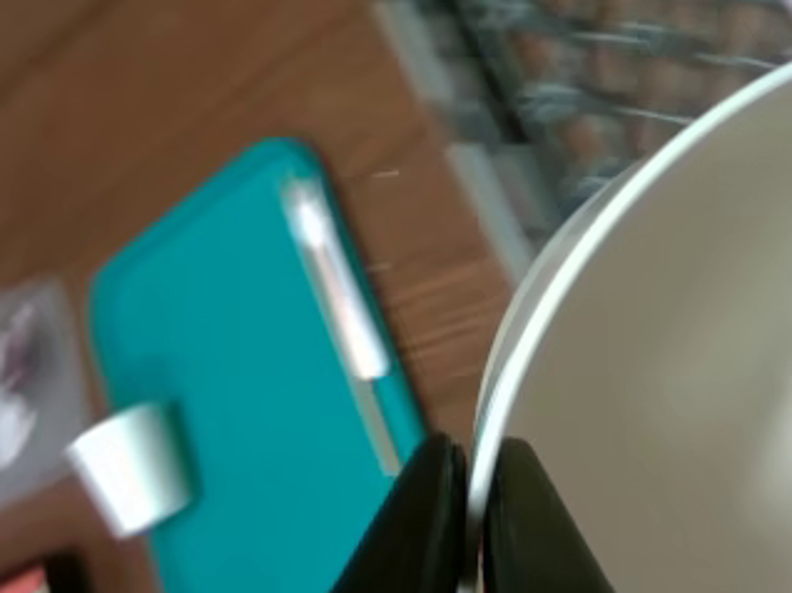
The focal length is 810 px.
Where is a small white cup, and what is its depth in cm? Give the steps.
Position in the image: (125, 459)
Opposite edges: (110, 420), (160, 520)
Apparent size = sqrt((160 - 110)^2 + (520 - 420)^2) = 112 px
True size ≈ 9.0 cm
Distance from the camera = focal length * true size / apparent size = 810 * 9.0 / 112 = 65.1 cm
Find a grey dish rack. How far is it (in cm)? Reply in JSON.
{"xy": [581, 11], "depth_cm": 50.0}
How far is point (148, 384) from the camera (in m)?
0.705
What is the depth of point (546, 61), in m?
0.498
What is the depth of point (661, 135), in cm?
46.7
